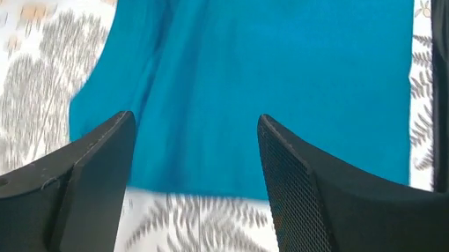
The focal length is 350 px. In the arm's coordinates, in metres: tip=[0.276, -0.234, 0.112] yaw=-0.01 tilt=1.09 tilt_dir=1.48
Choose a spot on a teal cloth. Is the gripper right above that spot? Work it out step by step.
Teal cloth: at (247, 18)
Going straight down, the gripper lands at: (177, 130)
Offset right in the image ~ 0.049 m
Offset up in the image ~ 0.079 m
Image right, in the arm's axes = (cos(yaw), sin(yaw)) = (cos(-0.01), sin(-0.01)) = (1.000, -0.010)
Image up, in the arm's axes = (-sin(yaw), cos(yaw)) = (0.010, 1.000)
Move = offset right * image right + offset up * image up = 0.049 * (1.000, -0.010) + 0.079 * (0.010, 1.000) = (0.050, 0.079) m
Goal = tip + move = (0.276, -0.234) + (0.050, 0.079) = (0.326, -0.155) m
Length of the move = sqrt(0.050**2 + 0.079**2) = 0.093 m
Lined up (within 0.02 m)? 0.093 >= 0.02, so no
